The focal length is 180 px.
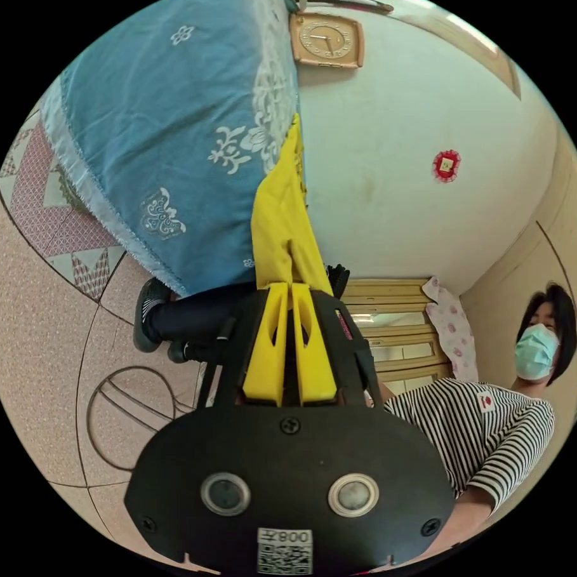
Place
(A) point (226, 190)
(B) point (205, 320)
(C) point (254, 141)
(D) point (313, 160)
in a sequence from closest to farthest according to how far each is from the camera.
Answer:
(C) point (254, 141) → (A) point (226, 190) → (B) point (205, 320) → (D) point (313, 160)

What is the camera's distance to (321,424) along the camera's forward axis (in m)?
0.047

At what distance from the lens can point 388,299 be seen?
2023mm

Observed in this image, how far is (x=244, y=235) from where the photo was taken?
0.309 m

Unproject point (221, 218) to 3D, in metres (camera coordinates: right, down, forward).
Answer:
(-0.115, -0.120, 0.281)

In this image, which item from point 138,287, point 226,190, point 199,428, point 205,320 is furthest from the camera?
point 138,287

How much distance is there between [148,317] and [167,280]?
15.7 cm

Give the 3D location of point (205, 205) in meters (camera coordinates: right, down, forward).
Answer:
(-0.135, -0.135, 0.254)

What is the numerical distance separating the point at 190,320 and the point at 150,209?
27.0 centimetres

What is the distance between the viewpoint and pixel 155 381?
23.02 inches

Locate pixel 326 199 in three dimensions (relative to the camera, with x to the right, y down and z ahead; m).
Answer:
(0.317, -0.745, 1.373)

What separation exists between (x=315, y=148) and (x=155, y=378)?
1.617 meters

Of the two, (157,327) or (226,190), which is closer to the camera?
(226,190)

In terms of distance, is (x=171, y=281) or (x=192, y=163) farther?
(x=171, y=281)

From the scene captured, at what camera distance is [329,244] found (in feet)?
5.914

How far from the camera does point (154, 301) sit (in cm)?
51.0

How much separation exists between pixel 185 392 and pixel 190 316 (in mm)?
662

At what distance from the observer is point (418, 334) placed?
5.585 feet

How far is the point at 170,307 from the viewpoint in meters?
0.433

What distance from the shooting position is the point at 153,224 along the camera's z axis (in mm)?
272

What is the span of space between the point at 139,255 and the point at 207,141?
345 mm

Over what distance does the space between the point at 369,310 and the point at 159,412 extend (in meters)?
2.251

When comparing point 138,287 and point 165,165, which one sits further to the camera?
point 138,287
